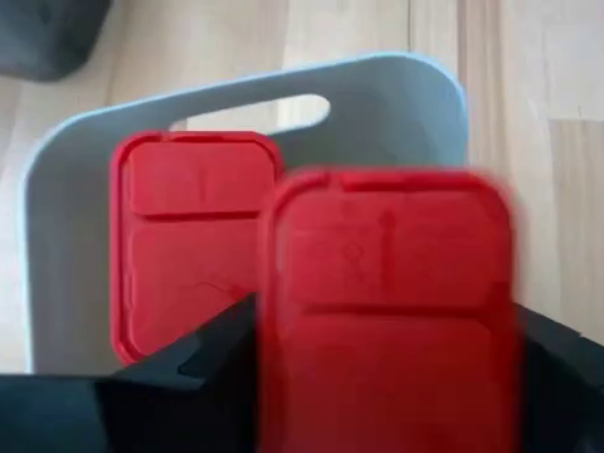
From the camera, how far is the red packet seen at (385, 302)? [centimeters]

6.9cm.

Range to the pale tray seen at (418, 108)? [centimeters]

13.8cm.

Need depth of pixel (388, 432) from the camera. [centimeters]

6.8cm.

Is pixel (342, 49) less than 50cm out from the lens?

Yes.

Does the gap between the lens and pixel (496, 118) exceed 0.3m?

No.

